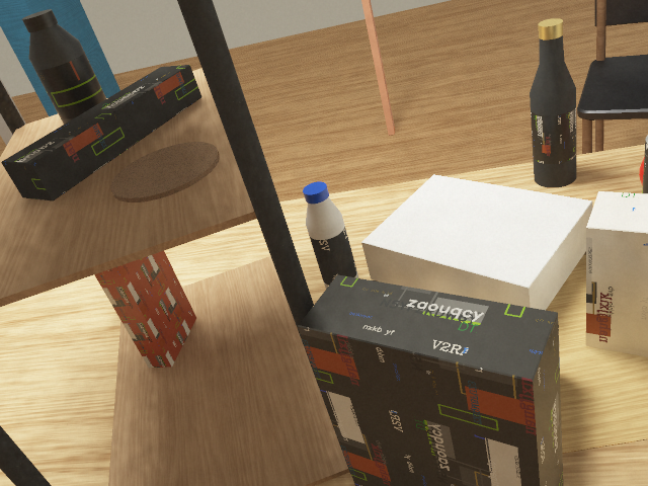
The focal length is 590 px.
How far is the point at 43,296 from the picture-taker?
968mm

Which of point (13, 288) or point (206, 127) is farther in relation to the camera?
point (206, 127)

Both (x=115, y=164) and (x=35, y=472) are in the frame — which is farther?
(x=115, y=164)

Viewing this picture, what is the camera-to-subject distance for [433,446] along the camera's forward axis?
0.412 meters

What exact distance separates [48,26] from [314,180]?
218.9 cm

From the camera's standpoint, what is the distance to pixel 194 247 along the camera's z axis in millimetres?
977

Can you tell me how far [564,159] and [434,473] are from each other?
560 mm

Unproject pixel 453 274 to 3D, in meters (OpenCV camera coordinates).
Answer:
(0.149, 0.037, 0.681)

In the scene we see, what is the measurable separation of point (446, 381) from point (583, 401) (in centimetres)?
27.3

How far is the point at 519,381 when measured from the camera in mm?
328

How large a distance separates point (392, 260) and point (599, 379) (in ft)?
0.884

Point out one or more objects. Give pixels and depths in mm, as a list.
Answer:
- box [101,134]: 533 mm
- bottle [62,66]: 604 mm

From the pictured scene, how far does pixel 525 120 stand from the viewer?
2.744 metres

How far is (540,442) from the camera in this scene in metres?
0.361

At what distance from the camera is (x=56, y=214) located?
1.565ft

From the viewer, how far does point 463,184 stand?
2.660 ft

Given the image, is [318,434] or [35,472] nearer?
[35,472]

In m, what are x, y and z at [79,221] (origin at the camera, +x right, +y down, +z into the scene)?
(-0.187, -0.017, 0.455)
